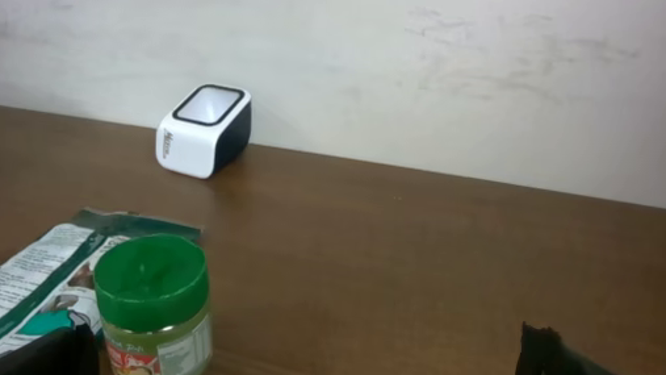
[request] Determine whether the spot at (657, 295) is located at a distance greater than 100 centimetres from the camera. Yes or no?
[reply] No.
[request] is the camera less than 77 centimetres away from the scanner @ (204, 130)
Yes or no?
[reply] Yes.
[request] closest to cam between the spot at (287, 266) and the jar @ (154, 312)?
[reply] The jar @ (154, 312).
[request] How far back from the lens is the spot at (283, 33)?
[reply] 58 centimetres.
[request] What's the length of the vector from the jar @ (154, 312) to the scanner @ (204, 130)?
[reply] 33 centimetres.
